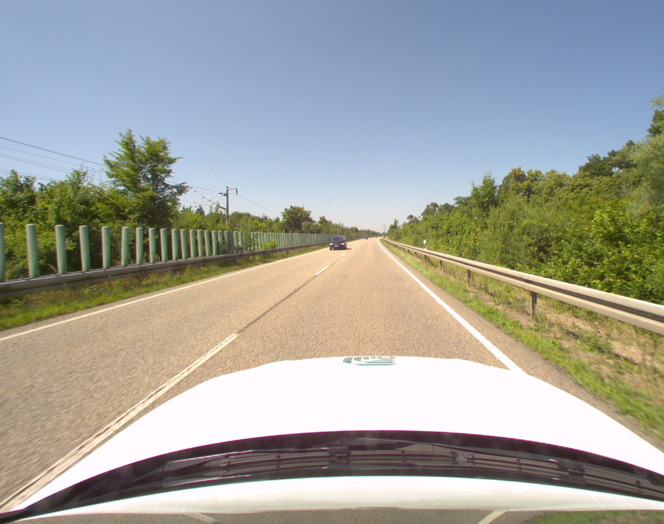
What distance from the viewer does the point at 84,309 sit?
7906 mm

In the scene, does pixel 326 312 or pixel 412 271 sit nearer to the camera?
pixel 326 312

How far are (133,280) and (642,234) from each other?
1542cm

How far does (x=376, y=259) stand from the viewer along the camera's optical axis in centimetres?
2106

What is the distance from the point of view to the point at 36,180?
16.2 meters

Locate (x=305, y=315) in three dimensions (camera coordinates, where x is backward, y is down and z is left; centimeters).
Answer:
(-641, 99, 46)

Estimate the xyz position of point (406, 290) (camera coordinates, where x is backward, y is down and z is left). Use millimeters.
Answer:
(-8903, 770, -2097)

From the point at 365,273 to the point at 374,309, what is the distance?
254 inches

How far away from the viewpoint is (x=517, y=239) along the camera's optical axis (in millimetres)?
12739

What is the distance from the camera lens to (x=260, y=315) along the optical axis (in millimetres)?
6619

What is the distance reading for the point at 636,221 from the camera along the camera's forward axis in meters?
7.67

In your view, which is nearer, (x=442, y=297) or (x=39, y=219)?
(x=442, y=297)

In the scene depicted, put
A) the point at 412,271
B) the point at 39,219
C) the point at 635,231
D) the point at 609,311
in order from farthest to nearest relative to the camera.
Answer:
the point at 39,219
the point at 412,271
the point at 635,231
the point at 609,311

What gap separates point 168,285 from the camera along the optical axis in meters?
11.3

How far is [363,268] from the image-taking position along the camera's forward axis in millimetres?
15345

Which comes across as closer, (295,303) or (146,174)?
(295,303)

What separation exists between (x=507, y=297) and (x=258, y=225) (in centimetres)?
3031

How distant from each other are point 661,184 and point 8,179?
28909 mm

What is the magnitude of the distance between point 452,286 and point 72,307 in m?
9.20

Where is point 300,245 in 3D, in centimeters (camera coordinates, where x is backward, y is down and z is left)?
(-3431, -174, 310)

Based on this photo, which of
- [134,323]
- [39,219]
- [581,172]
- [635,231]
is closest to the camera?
[134,323]

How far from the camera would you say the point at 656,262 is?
5.70 meters

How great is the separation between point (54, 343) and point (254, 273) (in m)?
9.14
